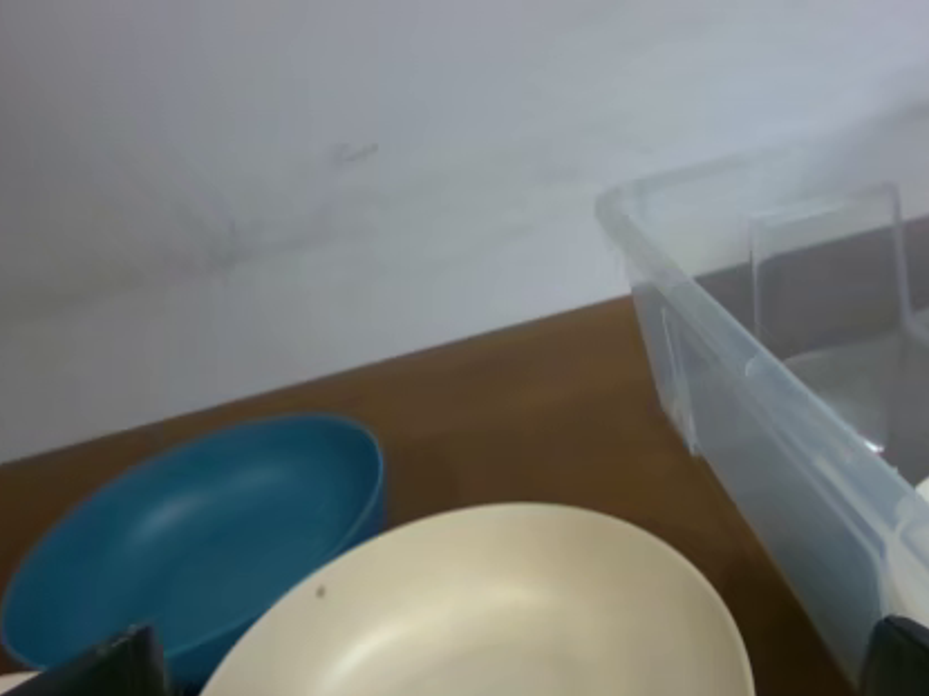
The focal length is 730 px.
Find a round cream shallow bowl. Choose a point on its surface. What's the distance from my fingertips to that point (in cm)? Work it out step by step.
Where the fingertips would meet: pixel (516, 661), depth ≈ 9.5 cm
Round cream shallow bowl: pixel (500, 663), depth ≈ 31.6 cm
Ahead = object depth − fingertip depth = 31.6 − 9.5 = 22.1 cm
Right of the fingertips ≈ -0.9 cm
Down from the fingertips ≈ 7.9 cm
Distance = √(ahead² + right² + down²) = √(22.1² + (-0.9)² + 7.9²) = 23.5 cm
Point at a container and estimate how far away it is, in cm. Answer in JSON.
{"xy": [927, 271], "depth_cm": 46.3}
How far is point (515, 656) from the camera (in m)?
0.32
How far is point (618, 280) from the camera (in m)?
0.63
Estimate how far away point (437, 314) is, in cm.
62.0
